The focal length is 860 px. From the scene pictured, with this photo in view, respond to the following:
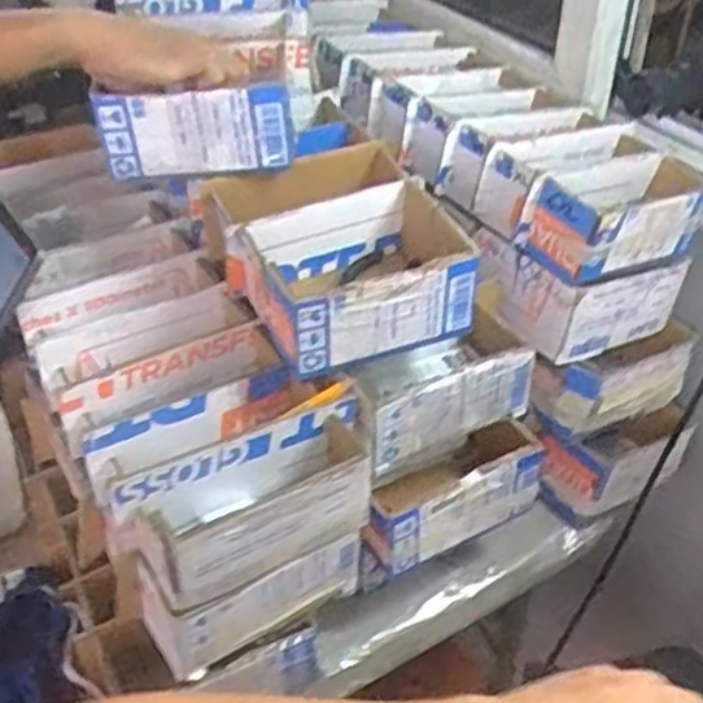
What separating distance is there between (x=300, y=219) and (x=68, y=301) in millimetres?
233

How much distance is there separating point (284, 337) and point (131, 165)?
0.650ft

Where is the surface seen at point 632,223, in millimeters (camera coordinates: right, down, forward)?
(232, -105, 708)

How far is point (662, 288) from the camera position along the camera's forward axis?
0.806 m

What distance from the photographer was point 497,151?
0.747 meters

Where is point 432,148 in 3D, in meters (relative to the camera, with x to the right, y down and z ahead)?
(0.081, -0.201, 0.858)

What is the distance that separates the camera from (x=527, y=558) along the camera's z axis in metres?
0.828

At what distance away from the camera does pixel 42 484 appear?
33.03 inches

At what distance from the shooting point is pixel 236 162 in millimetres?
717

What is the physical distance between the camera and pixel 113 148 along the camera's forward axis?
0.704m

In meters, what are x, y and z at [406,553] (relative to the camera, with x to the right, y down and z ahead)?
(0.045, 0.165, 0.702)

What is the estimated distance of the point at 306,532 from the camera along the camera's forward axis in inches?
24.03

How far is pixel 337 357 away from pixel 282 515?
133mm

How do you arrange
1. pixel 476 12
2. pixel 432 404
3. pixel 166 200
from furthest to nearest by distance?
pixel 476 12 > pixel 166 200 > pixel 432 404

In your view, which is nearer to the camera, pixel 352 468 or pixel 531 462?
pixel 352 468

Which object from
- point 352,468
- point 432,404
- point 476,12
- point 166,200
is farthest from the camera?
point 476,12

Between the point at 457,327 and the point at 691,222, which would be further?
the point at 691,222

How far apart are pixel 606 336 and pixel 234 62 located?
41.1cm

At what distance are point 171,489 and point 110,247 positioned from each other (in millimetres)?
321

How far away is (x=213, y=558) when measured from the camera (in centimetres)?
56.7

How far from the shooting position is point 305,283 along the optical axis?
0.751m

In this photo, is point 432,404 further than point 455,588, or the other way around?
point 455,588

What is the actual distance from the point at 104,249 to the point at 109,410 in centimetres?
20.9
